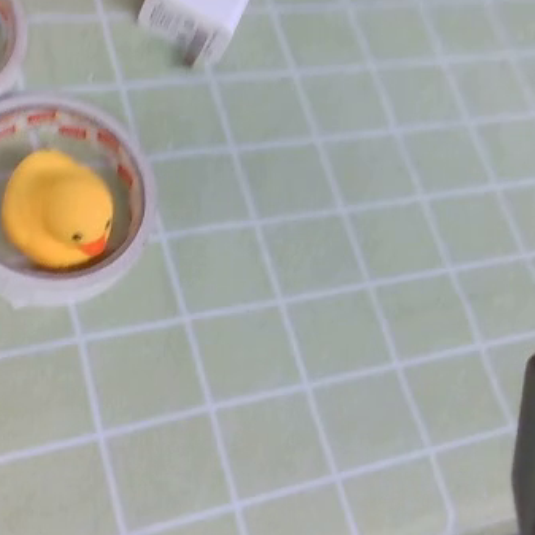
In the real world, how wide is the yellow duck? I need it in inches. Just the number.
2.0

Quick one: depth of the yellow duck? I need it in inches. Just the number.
15.4

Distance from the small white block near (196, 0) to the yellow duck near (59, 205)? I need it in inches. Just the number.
5.4

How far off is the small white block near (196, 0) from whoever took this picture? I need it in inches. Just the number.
18.5

